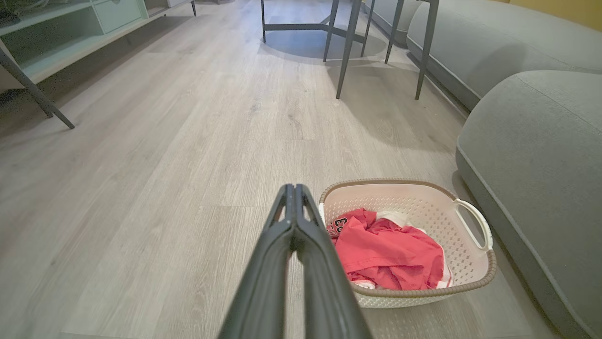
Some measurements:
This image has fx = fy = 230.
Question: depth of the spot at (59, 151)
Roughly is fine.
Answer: 80 cm

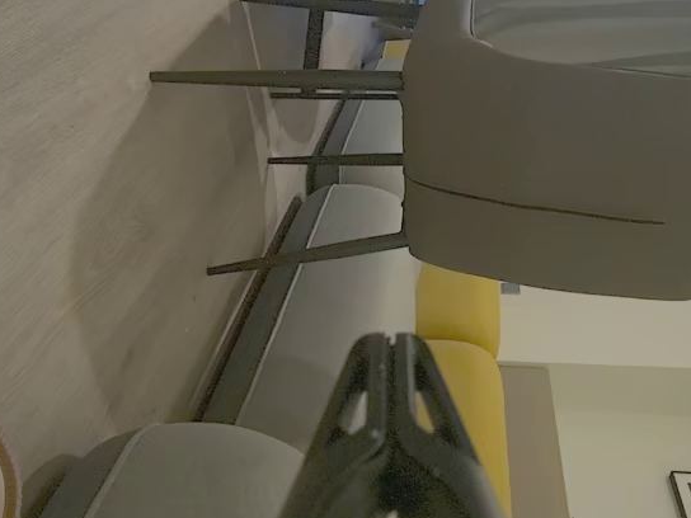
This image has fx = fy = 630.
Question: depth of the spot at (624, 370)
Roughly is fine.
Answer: 253 cm

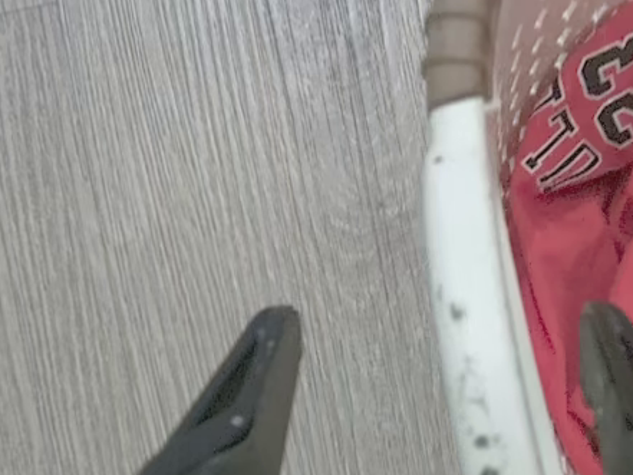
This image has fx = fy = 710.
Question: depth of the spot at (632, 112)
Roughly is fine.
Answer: 19 cm

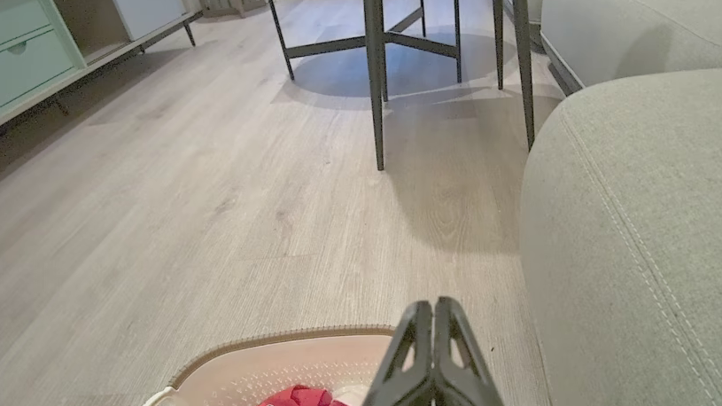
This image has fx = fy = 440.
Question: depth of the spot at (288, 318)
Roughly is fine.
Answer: 76 cm

